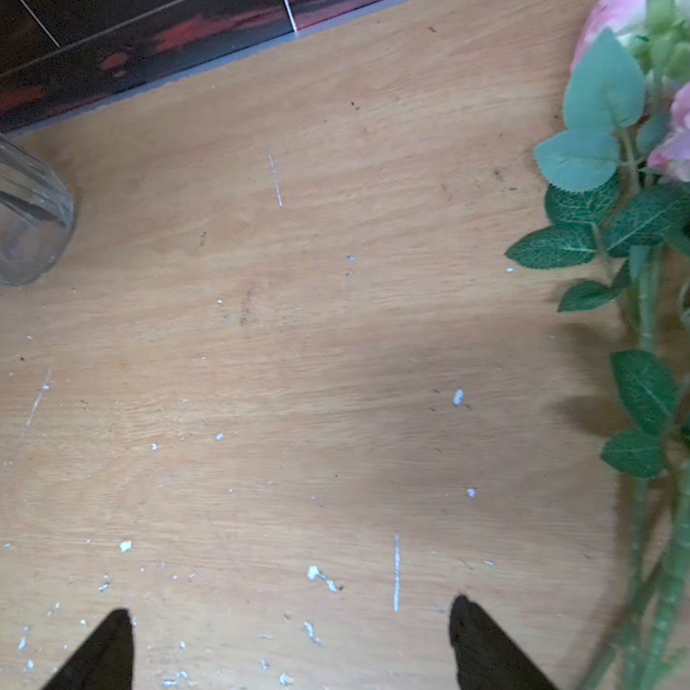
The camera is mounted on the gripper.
### what's the side-to-side gap from the fingers to the pink rose at (618, 13)
17.2 centimeters to the right.

### Tell me whether the pink rose at (618, 13) is above or below the gripper axis in the wrist view, and how far.
14.1 centimeters up.

### Could you estimate how far the pink rose at (618, 13) is from the camera?
Around 23.1 centimeters.

